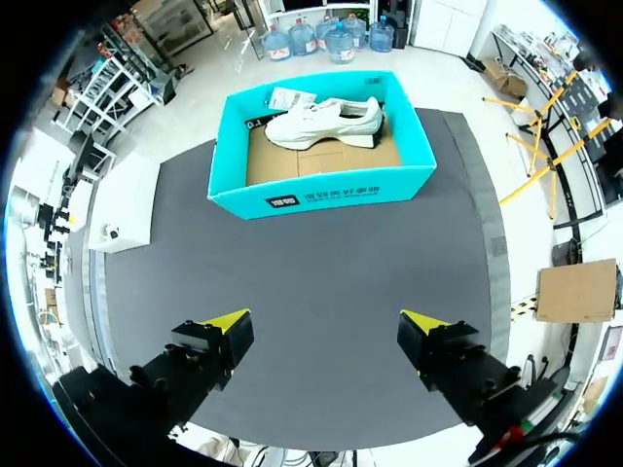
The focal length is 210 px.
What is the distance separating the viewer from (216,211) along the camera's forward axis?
48.4 cm

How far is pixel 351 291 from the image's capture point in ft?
1.39

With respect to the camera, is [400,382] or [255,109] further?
[255,109]

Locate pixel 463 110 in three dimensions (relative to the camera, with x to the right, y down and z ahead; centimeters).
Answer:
(130.3, -122.3, 131.7)

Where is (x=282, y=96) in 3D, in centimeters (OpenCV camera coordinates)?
(-10.7, -35.2, 40.7)

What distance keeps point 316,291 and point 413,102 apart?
178.5 cm

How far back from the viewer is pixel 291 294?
43.4 cm

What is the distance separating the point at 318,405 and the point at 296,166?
1.958ft

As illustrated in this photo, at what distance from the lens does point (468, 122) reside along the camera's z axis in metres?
1.29

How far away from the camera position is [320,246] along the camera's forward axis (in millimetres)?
445

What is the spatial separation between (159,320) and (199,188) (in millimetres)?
444

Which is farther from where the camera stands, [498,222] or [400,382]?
[498,222]

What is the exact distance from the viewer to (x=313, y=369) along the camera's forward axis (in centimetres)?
40.1

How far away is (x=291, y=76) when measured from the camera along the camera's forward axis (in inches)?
60.79

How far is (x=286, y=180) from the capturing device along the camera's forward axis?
0.31 metres

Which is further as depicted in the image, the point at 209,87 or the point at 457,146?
the point at 209,87

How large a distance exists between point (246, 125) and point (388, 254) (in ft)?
1.67

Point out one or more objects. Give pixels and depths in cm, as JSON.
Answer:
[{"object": "paper tag", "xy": [289, 98], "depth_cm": 41.8}, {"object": "teal box", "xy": [321, 199], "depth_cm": 39.6}]
